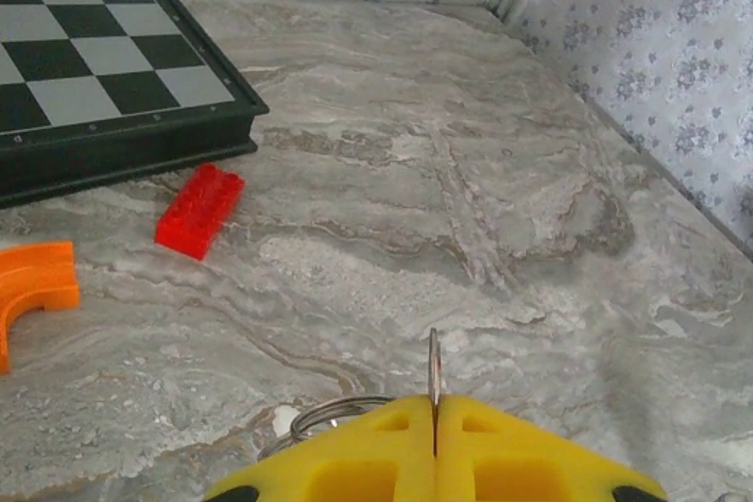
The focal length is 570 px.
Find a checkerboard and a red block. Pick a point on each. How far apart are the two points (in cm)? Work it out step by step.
Checkerboard: pixel (68, 57), depth ≈ 36.9 cm
Red block: pixel (197, 213), depth ≈ 35.6 cm
Gap in the image plane ≈ 13.8 cm
Depth gap = 36.9 - 35.6 = 1.3 cm
Total distance = √(gap in the image plane² + depth gap²) = √(13.8² + 1.3²) = 13.9 cm
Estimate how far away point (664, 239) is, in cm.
61.7
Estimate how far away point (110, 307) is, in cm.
31.3
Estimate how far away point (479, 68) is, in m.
0.71
